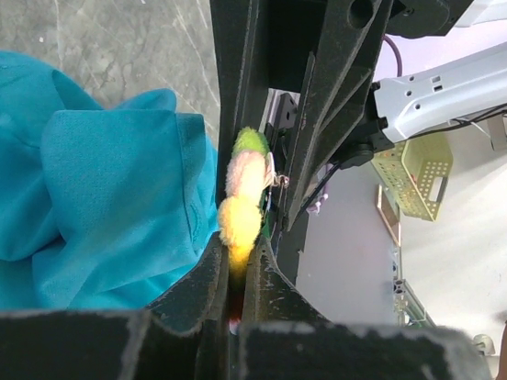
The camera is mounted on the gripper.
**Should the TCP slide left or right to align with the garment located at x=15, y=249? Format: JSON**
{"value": "left"}

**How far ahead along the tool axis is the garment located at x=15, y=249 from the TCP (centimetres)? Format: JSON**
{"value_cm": 2.9}

